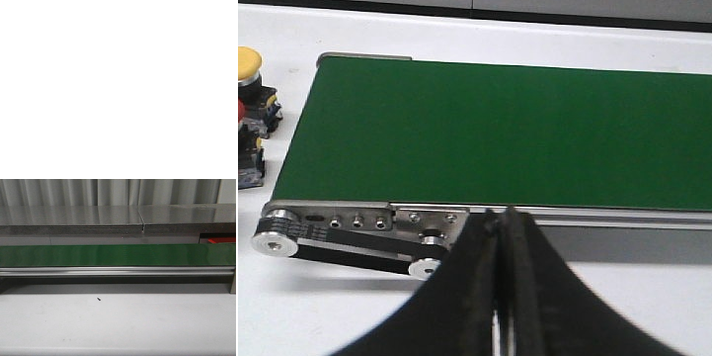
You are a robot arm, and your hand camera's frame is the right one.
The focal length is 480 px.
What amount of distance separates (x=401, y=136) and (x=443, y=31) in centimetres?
24.6

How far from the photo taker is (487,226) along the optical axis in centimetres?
10.6

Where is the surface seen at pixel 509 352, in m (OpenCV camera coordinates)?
(0.007, 0.033, 0.097)

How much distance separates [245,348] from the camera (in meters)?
0.333

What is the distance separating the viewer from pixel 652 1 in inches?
22.22

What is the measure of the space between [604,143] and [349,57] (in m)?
0.225

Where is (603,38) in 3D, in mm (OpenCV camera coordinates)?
(156, -168, 569)

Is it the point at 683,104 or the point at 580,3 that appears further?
the point at 580,3

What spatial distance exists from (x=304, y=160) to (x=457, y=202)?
4.36 inches

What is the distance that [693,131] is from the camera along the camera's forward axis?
0.381 metres

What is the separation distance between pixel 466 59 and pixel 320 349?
1.063 feet

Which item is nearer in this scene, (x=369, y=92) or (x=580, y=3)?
(x=369, y=92)

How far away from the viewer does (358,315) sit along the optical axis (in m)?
0.351

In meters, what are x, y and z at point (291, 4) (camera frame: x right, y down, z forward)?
(-0.218, -0.206, 0.575)

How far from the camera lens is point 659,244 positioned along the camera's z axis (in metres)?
0.399

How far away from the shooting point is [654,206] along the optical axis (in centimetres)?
33.4

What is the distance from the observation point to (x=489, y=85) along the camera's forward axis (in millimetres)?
401

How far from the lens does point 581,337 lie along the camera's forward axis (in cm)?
6.7

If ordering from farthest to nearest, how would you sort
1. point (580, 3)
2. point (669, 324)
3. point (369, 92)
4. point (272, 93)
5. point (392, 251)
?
1. point (580, 3)
2. point (272, 93)
3. point (369, 92)
4. point (669, 324)
5. point (392, 251)

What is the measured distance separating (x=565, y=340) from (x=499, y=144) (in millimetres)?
299

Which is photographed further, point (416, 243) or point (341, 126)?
point (341, 126)

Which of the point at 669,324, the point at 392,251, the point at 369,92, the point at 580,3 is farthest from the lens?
the point at 580,3

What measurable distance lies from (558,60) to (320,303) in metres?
0.350
